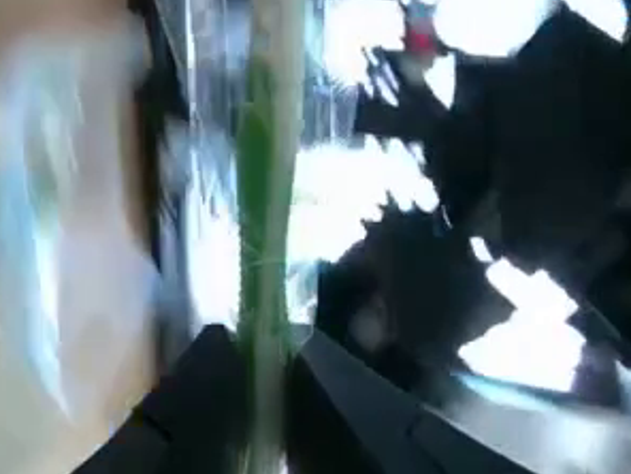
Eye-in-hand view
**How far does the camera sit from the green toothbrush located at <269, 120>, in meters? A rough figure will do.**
The camera is 0.09 m from the green toothbrush located at <269, 120>.

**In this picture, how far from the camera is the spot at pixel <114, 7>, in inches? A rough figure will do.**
20 in.

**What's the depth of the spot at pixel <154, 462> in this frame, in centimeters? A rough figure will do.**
It's 6 cm away.

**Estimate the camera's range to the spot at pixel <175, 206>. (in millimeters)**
That's 662 mm.

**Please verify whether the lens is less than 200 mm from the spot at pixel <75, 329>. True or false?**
false

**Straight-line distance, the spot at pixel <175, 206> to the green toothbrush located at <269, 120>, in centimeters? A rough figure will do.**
Somewhere around 58 cm.

